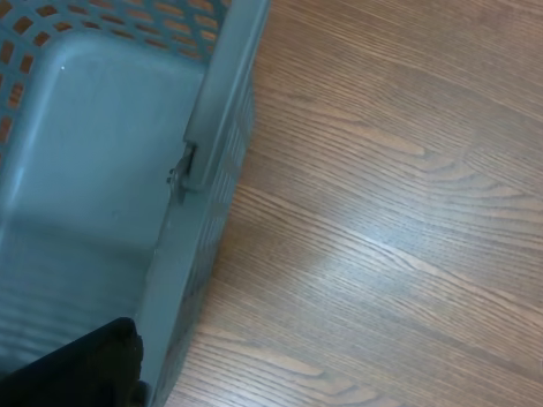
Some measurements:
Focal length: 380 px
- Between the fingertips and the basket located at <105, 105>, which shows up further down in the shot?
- the fingertips
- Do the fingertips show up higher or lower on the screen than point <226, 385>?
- higher
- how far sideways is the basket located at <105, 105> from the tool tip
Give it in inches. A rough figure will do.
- 9 inches left
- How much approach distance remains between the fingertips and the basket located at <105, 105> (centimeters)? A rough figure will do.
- around 34 centimeters
